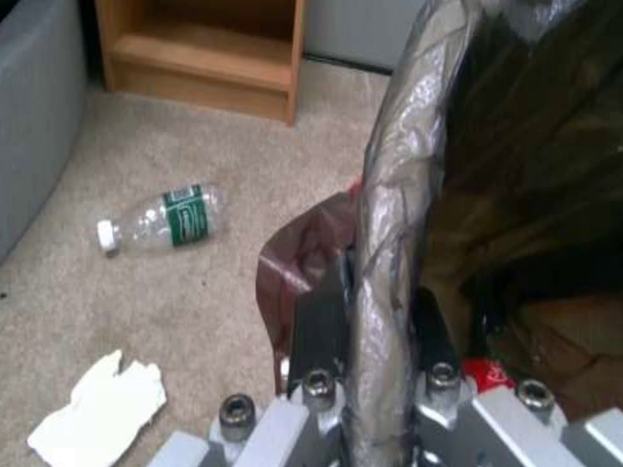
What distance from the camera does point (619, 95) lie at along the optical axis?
0.15 m

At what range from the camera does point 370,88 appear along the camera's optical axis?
3.664 ft

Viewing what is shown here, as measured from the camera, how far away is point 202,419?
0.47 meters

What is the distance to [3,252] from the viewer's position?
549 millimetres

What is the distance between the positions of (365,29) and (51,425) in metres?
0.98

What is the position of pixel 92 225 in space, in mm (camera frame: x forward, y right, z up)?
(636, -323, 8)

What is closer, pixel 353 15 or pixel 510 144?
pixel 510 144

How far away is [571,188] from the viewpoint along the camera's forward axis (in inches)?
6.73

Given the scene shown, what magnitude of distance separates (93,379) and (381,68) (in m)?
0.96

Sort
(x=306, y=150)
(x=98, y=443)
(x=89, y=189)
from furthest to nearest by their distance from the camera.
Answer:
(x=306, y=150), (x=89, y=189), (x=98, y=443)

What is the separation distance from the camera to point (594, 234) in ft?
0.59

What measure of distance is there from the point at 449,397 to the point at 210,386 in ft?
1.43

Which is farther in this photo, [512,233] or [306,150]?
[306,150]

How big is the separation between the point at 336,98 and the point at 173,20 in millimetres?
407

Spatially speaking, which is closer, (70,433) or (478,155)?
(478,155)

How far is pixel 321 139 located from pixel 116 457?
0.62 m

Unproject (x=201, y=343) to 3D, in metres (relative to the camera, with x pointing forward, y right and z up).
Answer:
(0.533, -0.137, -0.105)

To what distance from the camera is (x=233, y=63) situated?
0.93 meters

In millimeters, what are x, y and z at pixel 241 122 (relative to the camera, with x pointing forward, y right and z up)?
(906, -144, 173)

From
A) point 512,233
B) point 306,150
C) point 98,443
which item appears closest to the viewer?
point 512,233

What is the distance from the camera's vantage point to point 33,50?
1.919 feet

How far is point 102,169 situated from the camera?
2.365 feet

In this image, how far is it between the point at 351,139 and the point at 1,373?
0.69 m
